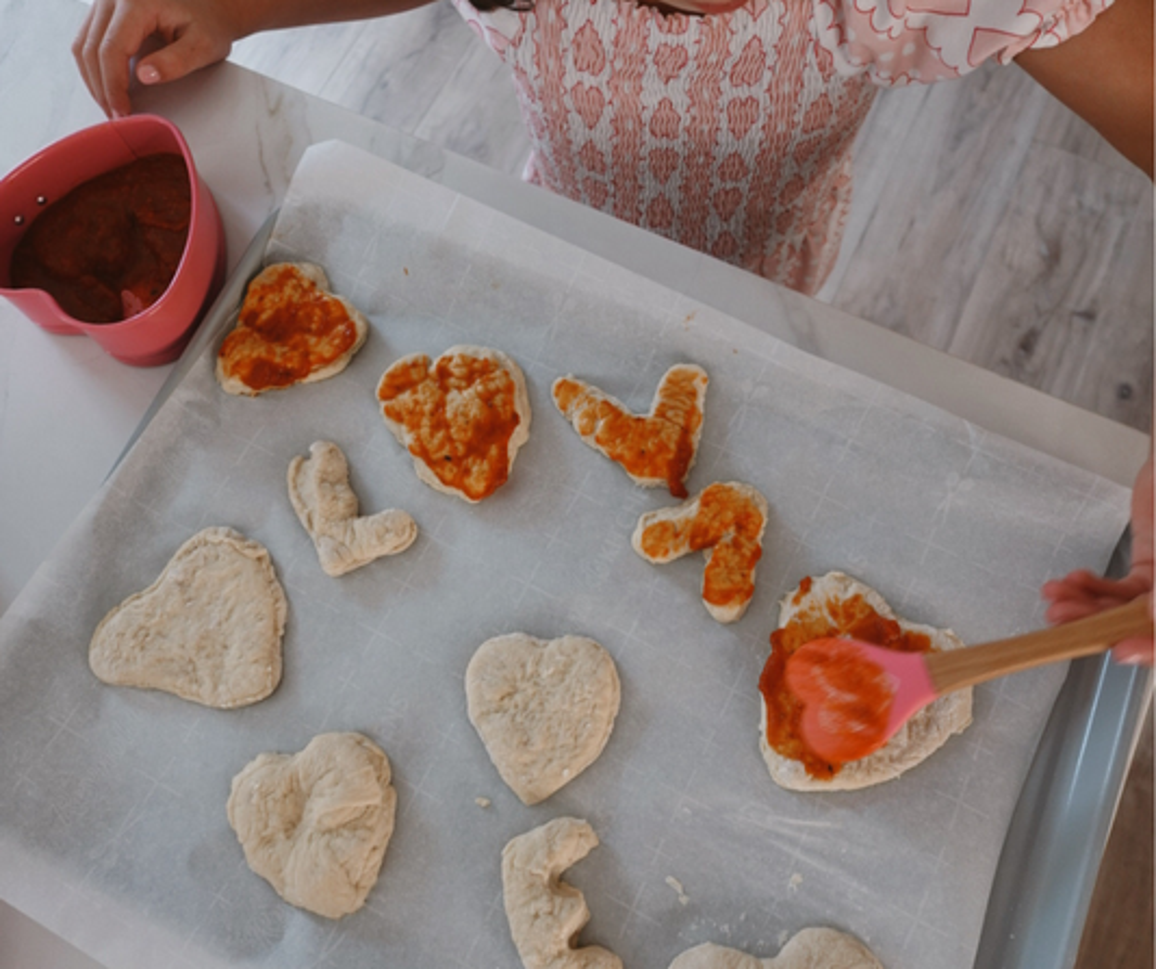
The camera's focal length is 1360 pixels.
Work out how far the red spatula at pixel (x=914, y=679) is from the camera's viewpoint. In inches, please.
24.4 in

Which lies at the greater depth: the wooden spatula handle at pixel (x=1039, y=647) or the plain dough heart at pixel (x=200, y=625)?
the plain dough heart

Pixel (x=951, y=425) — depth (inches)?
27.6 in

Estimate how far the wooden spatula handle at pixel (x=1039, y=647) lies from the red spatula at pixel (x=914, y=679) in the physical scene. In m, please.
0.057 m

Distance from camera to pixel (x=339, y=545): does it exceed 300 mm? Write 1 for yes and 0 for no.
1

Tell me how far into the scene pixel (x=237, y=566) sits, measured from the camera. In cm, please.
69.7 cm

